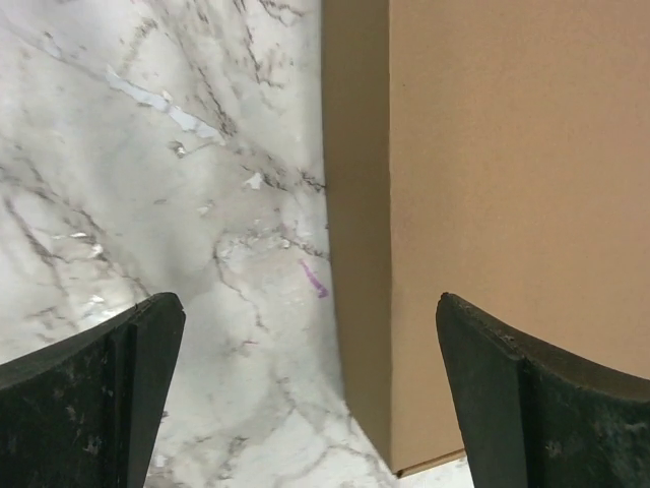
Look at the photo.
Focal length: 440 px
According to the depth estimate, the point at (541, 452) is 7.8 cm from the camera.
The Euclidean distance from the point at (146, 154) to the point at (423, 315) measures 13.7 cm.
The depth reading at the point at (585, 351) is 22.9 cm.
